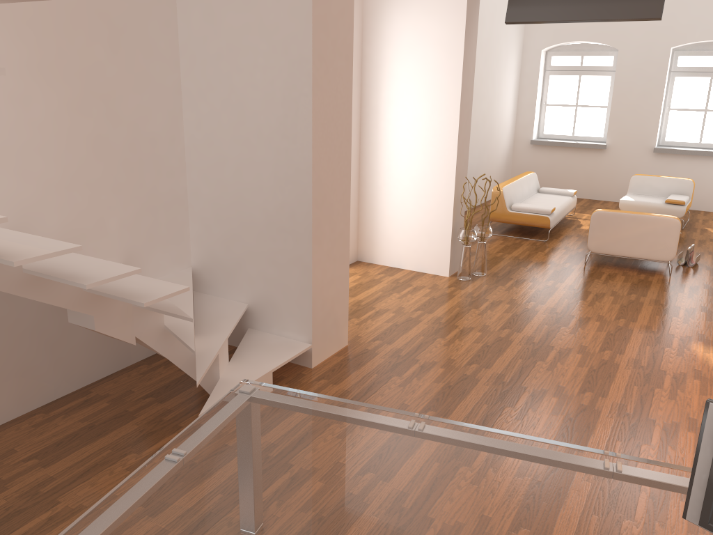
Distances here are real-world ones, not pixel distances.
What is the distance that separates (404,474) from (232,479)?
551 mm

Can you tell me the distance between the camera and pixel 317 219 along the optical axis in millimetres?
4155

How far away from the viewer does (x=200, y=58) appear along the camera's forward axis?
4250 mm

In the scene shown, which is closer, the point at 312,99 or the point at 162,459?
the point at 162,459

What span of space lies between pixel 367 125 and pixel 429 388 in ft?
11.2

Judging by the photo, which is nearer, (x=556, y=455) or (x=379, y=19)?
(x=556, y=455)

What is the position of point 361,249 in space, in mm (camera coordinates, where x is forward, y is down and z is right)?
(7048, -211, 52)

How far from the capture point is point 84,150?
3804 millimetres

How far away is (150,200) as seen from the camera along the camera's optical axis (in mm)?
4315

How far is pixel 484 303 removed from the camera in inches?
229

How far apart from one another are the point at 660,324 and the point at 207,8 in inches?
175

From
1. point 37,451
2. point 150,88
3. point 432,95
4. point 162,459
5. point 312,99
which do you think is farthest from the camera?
point 432,95

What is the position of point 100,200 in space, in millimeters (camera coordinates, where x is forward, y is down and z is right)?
(3964, -431, -1643)

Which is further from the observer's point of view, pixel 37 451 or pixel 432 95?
pixel 432 95

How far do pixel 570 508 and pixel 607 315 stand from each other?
4064 mm

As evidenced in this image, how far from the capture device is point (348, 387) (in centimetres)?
415

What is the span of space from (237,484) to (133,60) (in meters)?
3.09

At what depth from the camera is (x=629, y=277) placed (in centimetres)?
670

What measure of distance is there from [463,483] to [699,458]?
68cm

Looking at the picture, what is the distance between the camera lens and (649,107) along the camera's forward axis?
10510 millimetres

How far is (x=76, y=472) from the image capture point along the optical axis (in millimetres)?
3197

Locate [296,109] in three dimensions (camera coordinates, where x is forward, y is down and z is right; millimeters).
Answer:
(3960, -1011, -386)

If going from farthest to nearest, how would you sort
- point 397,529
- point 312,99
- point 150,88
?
point 150,88
point 312,99
point 397,529
